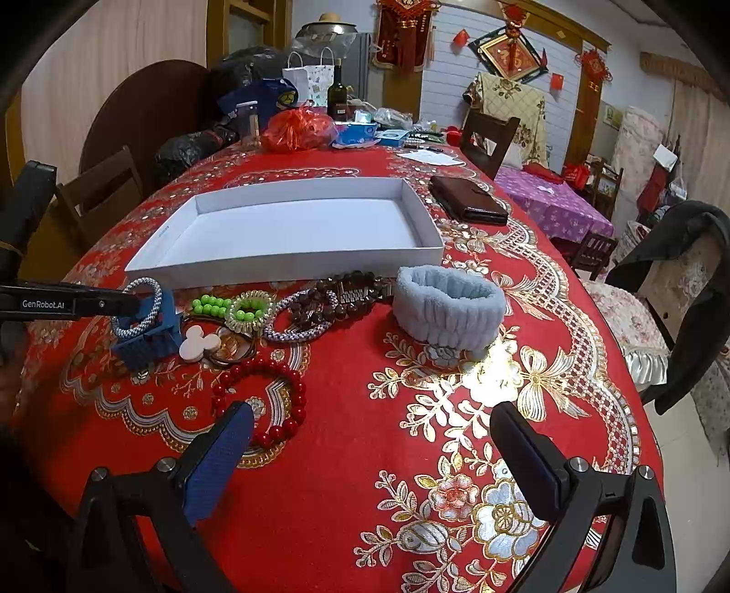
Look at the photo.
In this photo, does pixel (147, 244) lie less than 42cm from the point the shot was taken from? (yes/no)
Yes

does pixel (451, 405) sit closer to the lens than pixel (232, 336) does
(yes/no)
Yes

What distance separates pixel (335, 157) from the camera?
Somewhere near 60.5cm.

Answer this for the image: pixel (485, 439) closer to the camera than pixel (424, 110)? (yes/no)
Yes

